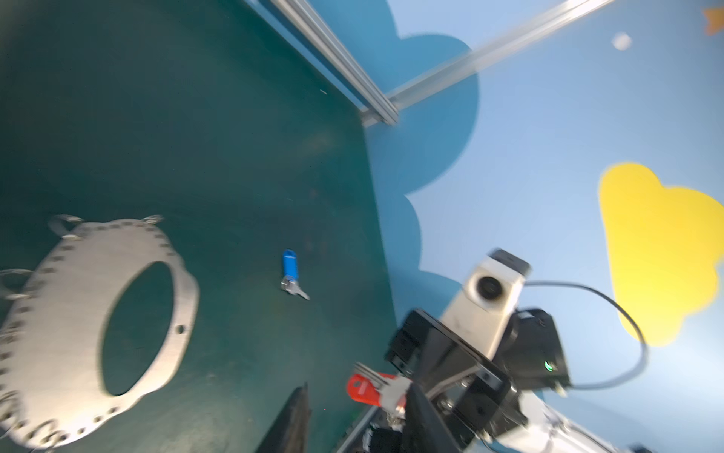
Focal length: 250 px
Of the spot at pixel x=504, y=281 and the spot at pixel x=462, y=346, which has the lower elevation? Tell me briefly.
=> The spot at pixel x=462, y=346 is lower.
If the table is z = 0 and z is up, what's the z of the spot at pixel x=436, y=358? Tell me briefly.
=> Its height is 9.4 inches.
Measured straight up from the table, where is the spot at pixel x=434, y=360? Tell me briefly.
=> Its height is 9.3 inches.
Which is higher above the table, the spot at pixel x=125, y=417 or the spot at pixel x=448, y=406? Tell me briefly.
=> The spot at pixel x=448, y=406 is higher.
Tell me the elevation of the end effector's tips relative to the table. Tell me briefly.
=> I'd estimate 9.5 inches.
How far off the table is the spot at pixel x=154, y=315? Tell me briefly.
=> It's 0.0 inches up.
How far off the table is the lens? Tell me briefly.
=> The camera is at 11.8 inches.
